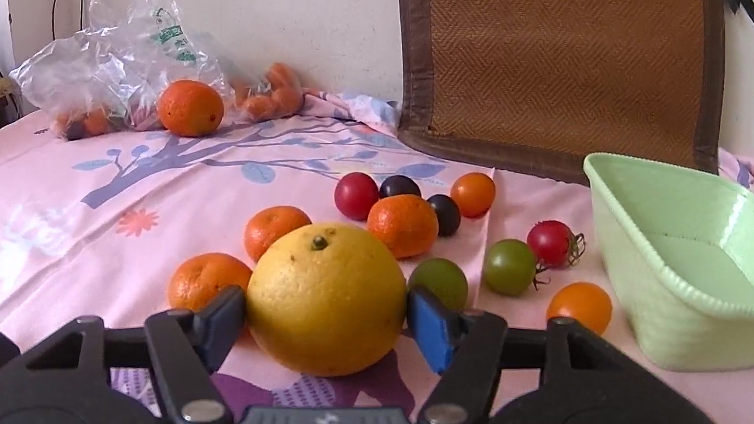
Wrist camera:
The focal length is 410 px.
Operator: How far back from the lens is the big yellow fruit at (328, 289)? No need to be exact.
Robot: 13 cm
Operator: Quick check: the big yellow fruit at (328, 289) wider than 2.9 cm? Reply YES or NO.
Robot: YES
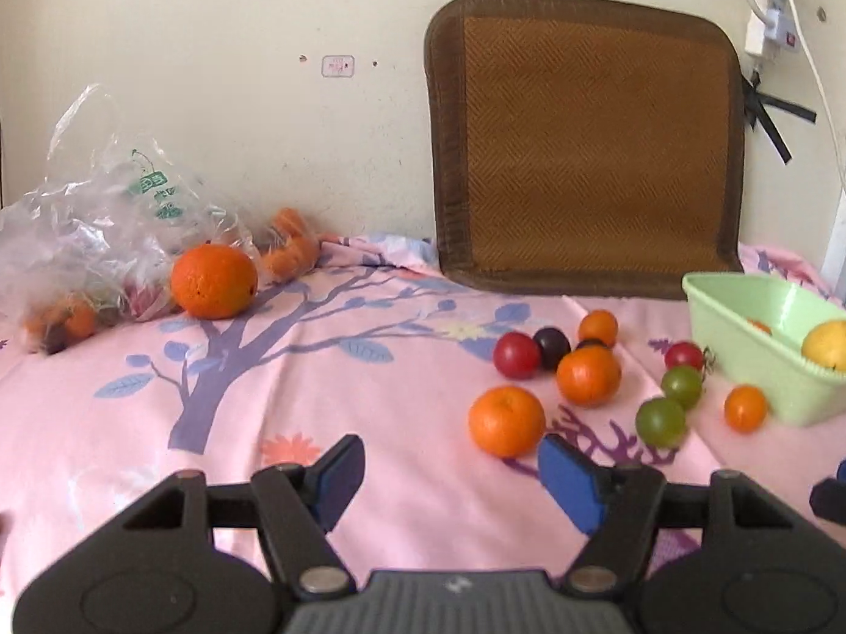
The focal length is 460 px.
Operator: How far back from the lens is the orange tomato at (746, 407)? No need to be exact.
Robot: 24 cm
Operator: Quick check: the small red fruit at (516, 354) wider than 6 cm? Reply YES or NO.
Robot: NO
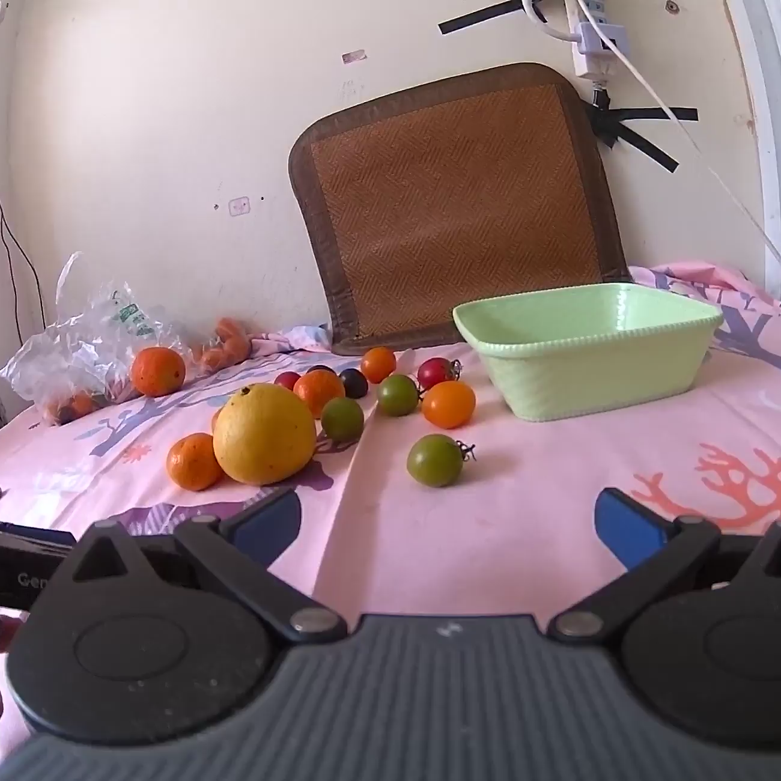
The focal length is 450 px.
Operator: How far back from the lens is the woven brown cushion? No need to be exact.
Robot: 52 cm
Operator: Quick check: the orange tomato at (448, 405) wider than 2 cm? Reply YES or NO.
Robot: YES
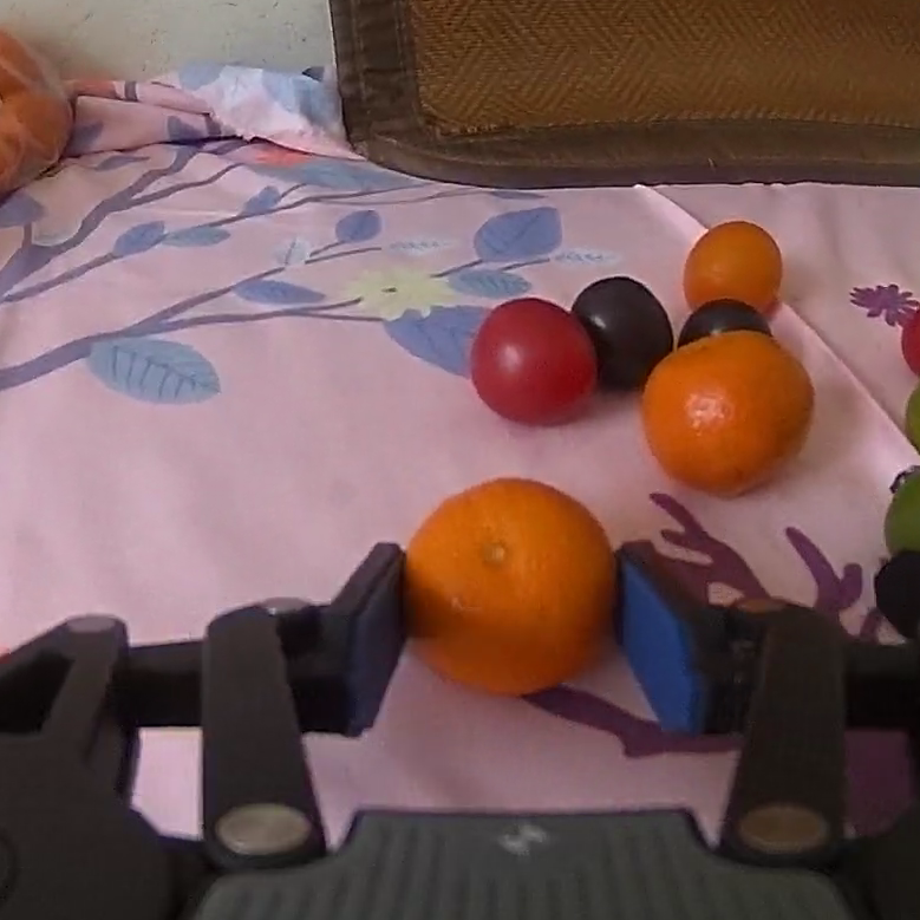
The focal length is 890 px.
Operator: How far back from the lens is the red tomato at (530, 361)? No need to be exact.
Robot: 20 cm
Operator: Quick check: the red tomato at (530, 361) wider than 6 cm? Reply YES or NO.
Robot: NO
